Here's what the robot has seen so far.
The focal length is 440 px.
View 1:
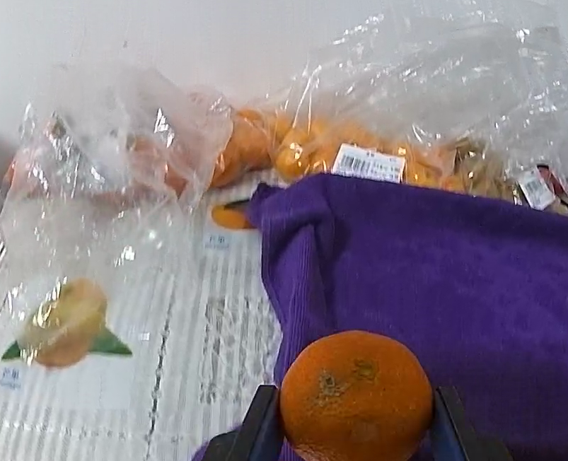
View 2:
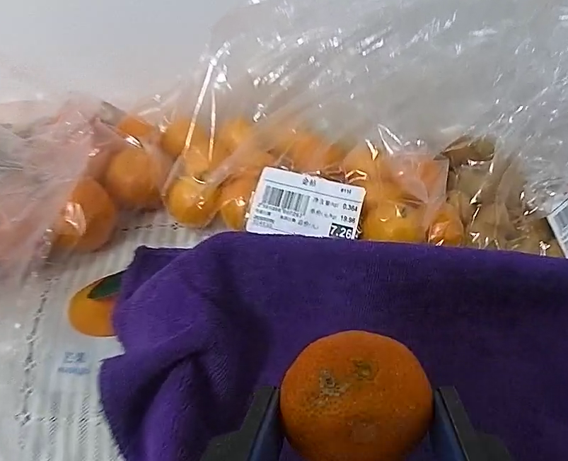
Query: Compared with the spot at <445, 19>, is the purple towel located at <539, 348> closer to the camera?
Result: yes
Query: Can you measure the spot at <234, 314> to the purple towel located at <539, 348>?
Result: 15.3 cm
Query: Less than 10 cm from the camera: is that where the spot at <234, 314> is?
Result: no
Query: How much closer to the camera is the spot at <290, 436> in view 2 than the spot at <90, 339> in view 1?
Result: 13.8 cm
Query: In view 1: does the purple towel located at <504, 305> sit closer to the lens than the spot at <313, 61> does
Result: yes
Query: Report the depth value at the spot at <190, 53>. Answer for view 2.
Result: 26.6 cm
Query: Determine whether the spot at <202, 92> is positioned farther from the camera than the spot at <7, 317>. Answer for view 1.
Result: yes
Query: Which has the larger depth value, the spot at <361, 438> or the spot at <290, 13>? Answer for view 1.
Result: the spot at <290, 13>
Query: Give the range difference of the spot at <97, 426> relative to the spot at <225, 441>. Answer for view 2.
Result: 7.6 cm
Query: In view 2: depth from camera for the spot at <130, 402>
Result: 13.6 cm
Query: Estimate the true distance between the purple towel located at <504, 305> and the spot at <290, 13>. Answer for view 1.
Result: 32.3 cm
